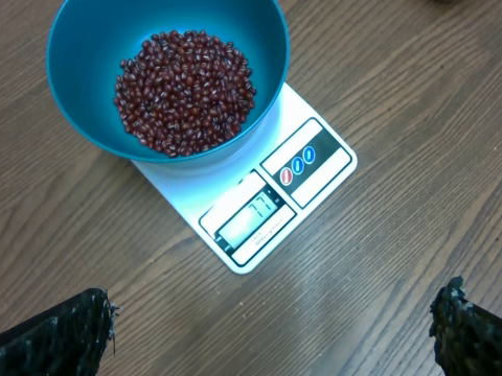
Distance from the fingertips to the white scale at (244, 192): 20.7 cm.
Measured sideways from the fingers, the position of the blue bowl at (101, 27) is 13.9 cm left.
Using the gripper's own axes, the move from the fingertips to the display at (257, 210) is 1.6 cm left, 7.5 cm down and 18.7 cm forward.
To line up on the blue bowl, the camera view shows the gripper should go up.
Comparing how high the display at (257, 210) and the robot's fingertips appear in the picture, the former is higher.
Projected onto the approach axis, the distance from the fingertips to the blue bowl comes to 22.7 cm.
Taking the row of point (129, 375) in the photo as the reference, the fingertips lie above it.
